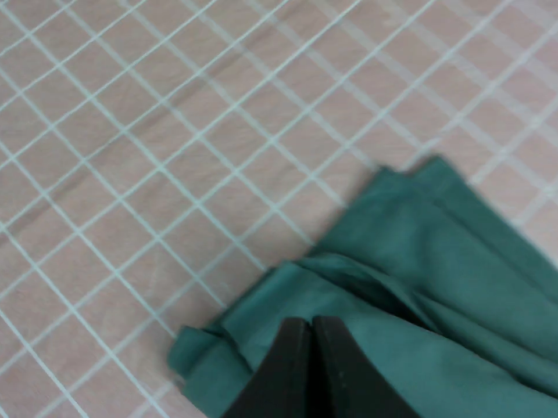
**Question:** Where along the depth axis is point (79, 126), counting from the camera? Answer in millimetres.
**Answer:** Close to 493 mm.

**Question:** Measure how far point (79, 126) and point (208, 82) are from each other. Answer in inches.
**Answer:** Somewhere around 4.9 in.

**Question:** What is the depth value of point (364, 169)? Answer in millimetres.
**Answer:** About 460 mm from the camera.

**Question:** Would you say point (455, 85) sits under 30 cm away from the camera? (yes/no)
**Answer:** No

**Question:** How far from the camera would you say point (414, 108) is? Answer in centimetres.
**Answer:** Its depth is about 45.9 cm.

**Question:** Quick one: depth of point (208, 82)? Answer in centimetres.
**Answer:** That's 50.7 cm.

